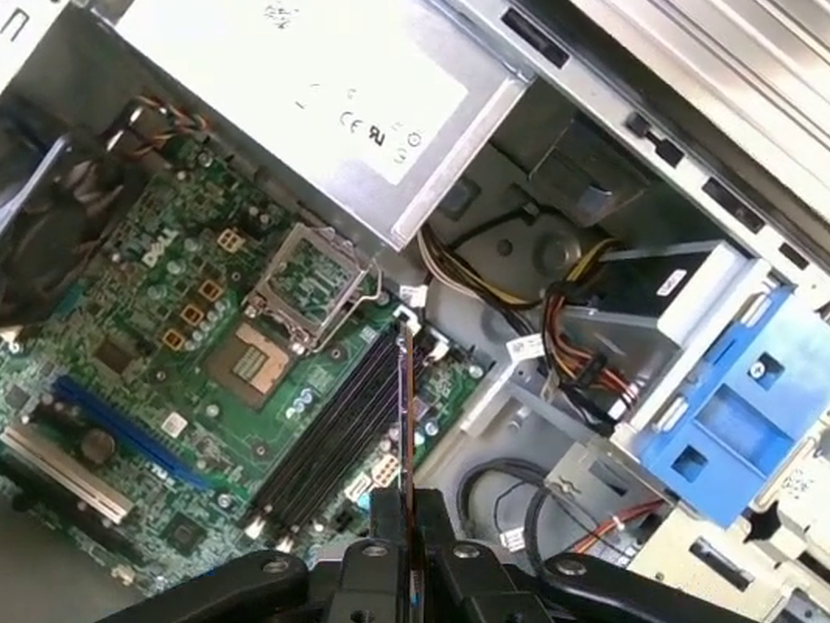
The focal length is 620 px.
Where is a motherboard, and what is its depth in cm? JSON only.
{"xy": [195, 418], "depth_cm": 37.3}
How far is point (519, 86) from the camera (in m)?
0.220
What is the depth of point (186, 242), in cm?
35.4
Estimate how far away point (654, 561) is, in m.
0.235
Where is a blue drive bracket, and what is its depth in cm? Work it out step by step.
Position in the image: (773, 373)
Edges: (676, 492), (818, 317)
Size in the image = sqrt((818 - 676)^2 + (492 - 317)^2) = 225 px
Real size ≈ 8.1 cm
Depth = focal length * real size / size in the image = 620 * 8.1 / 225 = 22.3 cm
